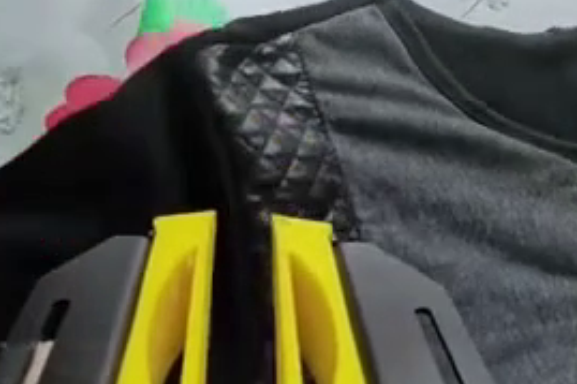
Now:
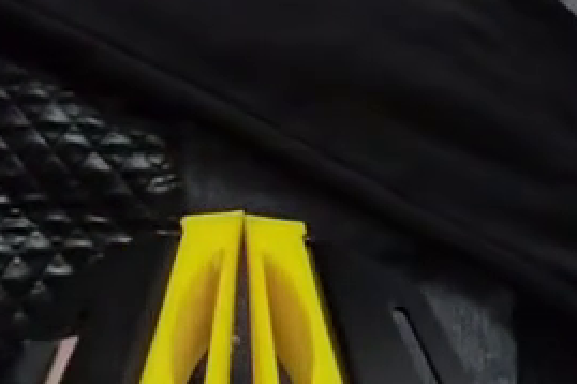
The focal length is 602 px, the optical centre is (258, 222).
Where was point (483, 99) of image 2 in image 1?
out of view
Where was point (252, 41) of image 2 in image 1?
out of view
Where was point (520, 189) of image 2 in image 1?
out of view
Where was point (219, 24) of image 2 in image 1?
out of view
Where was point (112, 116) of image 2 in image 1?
out of view
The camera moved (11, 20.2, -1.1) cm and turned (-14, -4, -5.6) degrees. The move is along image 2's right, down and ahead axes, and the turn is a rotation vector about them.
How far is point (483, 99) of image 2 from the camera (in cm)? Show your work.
Same point in image 1: out of view, so can't triangulate
Estimated depth: about 25.5 cm
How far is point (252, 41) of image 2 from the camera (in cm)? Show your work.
Same point in image 1: out of view, so can't triangulate
Estimated depth: about 23.4 cm
